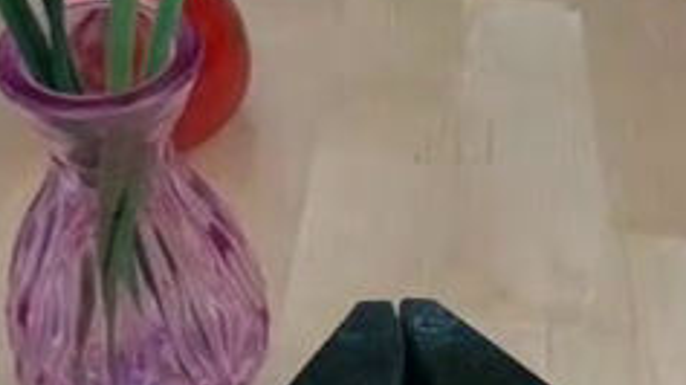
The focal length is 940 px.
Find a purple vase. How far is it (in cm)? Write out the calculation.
Pixel: (143, 337)
Endpoints: (14, 251), (245, 238)
Apparent span = sqrt((245 - 14)**2 + (251 - 238)**2) = 231 px
Physical span ~ 5.1 cm
Depth = focal length * physical span / apparent span = 940 * 5.1 / 231 = 20.8 cm
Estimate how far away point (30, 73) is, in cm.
16.8
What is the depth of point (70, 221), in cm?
19.2
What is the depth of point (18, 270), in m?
0.210
